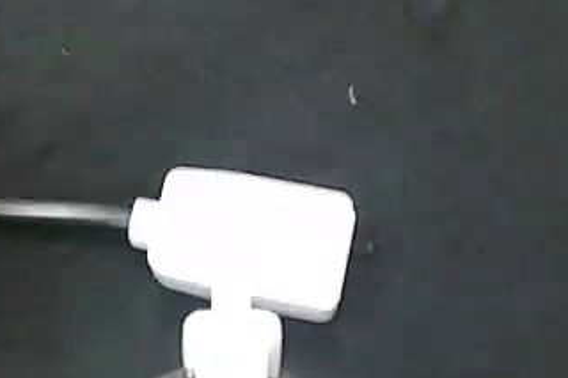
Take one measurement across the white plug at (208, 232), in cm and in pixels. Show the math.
Actual size ≈ 5.7 cm
Edges: (130, 217), (348, 260)
Apparent size = √((348 − 130)² + (260 − 217)²) = 222 px
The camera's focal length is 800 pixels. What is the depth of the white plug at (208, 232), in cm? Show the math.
Distance = focal length × actual size ÷ apparent size = 800 × 5.7 ÷ 222 = 20.5 cm
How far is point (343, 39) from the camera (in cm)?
22.7
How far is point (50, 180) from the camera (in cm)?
21.2
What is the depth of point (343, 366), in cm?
21.1
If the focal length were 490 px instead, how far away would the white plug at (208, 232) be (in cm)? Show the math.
Distance = focal length × actual size ÷ apparent size = 490 × 5.7 ÷ 222 = 12.6 cm
